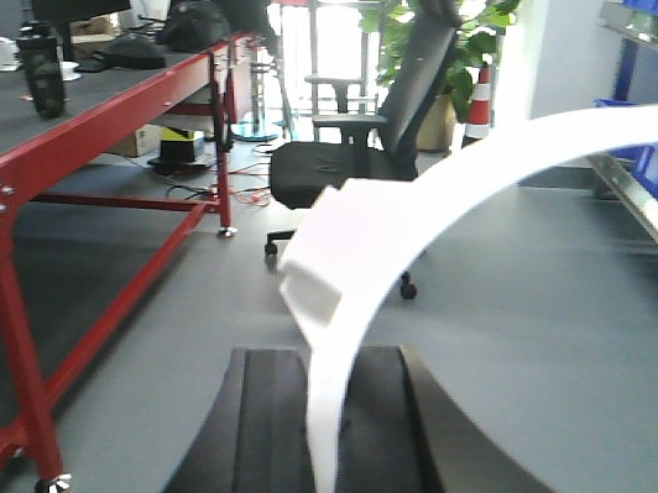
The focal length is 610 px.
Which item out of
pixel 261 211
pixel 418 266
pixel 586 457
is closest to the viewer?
pixel 586 457

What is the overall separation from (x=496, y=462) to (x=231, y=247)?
2.42 meters

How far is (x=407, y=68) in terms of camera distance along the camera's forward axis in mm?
2021

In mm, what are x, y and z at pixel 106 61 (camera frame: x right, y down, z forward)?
(-705, -590, 1927)

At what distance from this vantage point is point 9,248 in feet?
3.80

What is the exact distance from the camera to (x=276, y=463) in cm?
8.2

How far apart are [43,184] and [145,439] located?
0.71m

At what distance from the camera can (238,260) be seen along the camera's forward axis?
2371 millimetres

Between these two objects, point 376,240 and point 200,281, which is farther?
point 200,281

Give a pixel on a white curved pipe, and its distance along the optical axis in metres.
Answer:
[444, 184], 0.090 metres

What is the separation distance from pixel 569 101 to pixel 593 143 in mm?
2866

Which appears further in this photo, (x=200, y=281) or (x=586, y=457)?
(x=200, y=281)

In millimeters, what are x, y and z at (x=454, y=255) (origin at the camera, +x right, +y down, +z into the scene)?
(484, 33, 2368)

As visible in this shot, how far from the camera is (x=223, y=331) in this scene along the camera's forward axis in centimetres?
196.5

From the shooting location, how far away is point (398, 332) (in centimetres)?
194.0

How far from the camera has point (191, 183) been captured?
3.01m

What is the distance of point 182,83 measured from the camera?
1972 mm

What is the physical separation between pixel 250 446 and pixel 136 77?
1.91m
